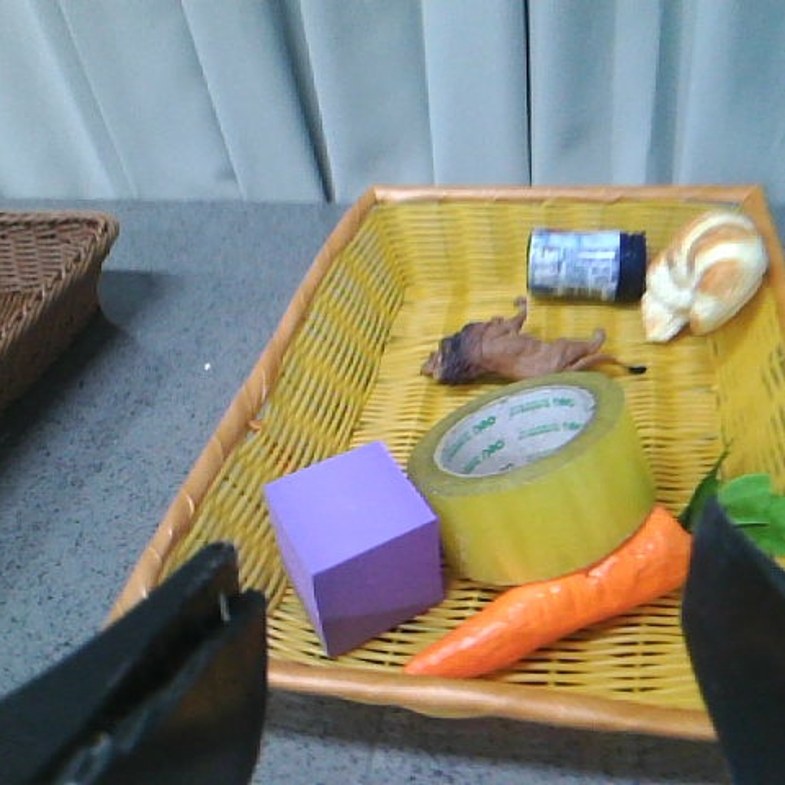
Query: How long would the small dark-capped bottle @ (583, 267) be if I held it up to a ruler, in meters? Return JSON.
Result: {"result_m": 0.080}
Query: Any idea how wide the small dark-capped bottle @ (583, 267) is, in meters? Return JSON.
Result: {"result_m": 0.048}
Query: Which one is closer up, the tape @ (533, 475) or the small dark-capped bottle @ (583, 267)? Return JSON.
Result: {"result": "tape"}
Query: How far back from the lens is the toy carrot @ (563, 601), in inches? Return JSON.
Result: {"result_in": 13.4}
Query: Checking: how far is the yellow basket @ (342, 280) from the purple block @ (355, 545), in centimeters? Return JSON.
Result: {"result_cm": 24.5}
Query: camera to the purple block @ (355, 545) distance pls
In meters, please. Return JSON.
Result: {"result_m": 0.322}
